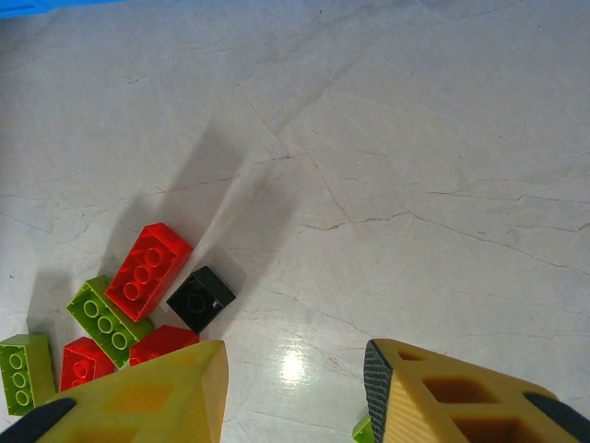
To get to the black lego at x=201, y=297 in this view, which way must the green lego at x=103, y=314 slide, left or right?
right
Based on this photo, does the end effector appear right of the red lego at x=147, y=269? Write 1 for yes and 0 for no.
1
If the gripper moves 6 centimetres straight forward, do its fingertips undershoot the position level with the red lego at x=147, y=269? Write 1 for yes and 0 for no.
1
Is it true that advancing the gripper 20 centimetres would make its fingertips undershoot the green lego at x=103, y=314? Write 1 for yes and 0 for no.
0
